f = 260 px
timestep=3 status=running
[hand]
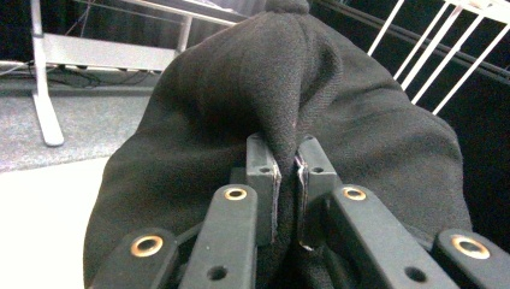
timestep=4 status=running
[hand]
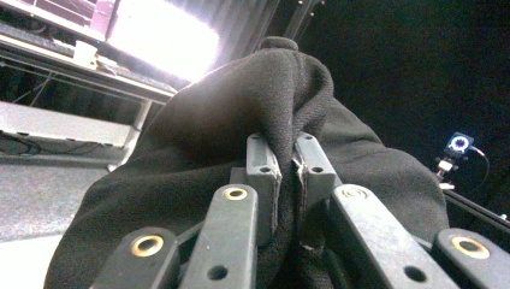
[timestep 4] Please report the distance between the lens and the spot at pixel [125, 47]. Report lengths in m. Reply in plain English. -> I'd say 1.43 m.
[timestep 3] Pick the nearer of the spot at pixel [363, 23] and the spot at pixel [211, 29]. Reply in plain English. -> The spot at pixel [363, 23] is nearer the lens.
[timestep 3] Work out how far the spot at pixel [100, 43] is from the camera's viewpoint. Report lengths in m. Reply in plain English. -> 1.43 m or so.
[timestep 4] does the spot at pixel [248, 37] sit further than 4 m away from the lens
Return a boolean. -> False
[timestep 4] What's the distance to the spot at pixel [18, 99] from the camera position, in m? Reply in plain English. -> I'd say 1.45 m.
